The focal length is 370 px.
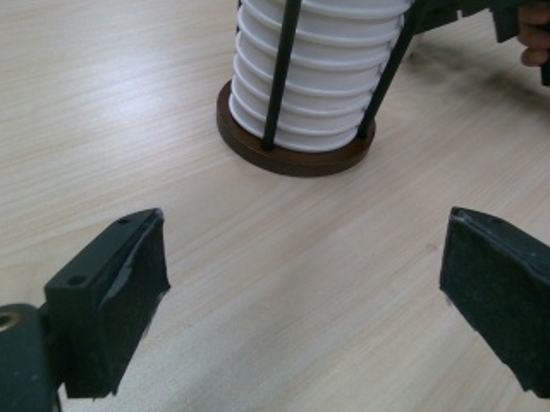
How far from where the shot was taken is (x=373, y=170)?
238 mm

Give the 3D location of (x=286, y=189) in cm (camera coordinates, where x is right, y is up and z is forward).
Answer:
(0.6, 0.9, 21.6)

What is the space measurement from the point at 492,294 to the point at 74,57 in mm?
300

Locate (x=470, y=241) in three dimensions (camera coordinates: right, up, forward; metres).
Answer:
(0.045, -0.008, 0.086)

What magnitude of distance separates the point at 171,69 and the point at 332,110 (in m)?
0.14

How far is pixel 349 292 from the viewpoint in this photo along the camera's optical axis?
17.9 cm

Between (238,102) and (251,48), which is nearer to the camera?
(251,48)

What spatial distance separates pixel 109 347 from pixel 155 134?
0.594 ft

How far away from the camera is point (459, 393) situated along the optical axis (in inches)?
6.15

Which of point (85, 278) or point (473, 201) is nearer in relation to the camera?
point (85, 278)

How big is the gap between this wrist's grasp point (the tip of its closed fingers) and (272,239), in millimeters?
80

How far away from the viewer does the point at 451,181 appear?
9.57 inches

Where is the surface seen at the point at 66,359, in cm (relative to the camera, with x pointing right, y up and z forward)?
(-3.8, -2.8, 6.5)

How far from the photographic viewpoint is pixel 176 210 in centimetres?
19.5

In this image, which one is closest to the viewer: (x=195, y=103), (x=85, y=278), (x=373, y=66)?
(x=85, y=278)

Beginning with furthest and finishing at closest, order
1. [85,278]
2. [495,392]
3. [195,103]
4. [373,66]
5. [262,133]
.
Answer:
[195,103], [262,133], [373,66], [495,392], [85,278]

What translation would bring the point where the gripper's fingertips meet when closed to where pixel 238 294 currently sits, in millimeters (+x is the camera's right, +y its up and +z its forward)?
(-25, -34, 57)

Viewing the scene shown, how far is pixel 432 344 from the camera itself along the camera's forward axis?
169 mm

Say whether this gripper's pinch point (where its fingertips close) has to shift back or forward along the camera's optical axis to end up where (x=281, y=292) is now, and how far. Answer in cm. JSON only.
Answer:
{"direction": "forward", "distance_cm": 6.1}

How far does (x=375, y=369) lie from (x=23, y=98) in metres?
0.26

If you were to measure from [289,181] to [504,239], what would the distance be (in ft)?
0.49

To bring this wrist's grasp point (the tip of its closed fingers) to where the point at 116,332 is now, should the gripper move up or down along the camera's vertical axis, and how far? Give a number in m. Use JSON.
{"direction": "down", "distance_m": 0.018}

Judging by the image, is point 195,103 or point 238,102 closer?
point 238,102

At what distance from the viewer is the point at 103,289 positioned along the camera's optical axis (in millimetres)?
67

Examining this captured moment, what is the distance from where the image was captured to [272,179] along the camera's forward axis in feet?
0.72

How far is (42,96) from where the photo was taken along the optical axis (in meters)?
0.24
